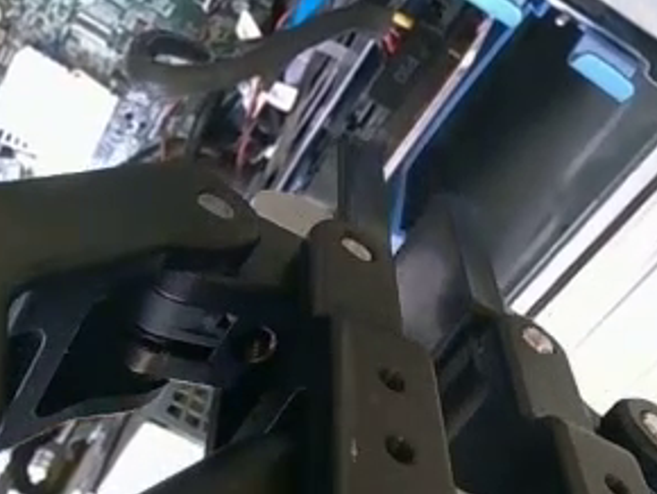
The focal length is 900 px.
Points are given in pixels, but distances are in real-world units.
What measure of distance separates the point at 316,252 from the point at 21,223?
0.04 m

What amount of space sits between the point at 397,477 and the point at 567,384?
0.145ft

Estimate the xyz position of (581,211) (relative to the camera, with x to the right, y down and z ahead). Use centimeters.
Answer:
(6.7, -0.9, 23.4)

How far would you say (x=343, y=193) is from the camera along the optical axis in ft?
0.46

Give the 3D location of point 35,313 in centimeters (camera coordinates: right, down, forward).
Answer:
(-2.9, 0.7, 9.0)

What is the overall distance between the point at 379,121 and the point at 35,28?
203mm

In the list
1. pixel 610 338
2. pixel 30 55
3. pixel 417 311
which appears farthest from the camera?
pixel 610 338

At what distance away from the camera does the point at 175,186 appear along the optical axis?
0.363 ft

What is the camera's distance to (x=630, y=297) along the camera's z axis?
1.411ft

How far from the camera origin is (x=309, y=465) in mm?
84

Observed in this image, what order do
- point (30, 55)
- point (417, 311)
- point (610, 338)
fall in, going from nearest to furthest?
point (417, 311)
point (30, 55)
point (610, 338)

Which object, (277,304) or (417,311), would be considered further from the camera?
(417,311)

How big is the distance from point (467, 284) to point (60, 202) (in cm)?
6.1

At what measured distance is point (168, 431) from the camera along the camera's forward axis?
11.23 inches

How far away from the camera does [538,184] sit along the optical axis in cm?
27.1

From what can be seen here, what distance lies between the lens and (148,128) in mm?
385

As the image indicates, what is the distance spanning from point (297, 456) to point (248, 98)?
0.818 feet

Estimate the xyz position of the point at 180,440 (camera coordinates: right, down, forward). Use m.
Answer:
(-0.047, 0.061, 0.287)

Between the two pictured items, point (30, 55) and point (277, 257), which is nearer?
point (277, 257)

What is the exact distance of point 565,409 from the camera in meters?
0.11

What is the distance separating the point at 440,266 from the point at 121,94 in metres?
0.27

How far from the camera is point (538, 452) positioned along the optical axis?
99 mm
